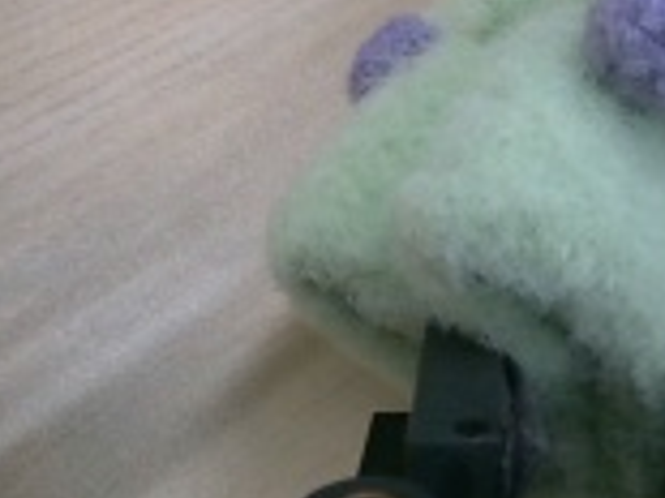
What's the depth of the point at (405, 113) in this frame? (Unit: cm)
9.5
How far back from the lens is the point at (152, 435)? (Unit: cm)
11.7
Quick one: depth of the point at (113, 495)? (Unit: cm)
11.3
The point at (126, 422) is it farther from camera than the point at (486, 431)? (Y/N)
Y
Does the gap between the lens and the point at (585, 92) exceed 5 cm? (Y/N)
Y
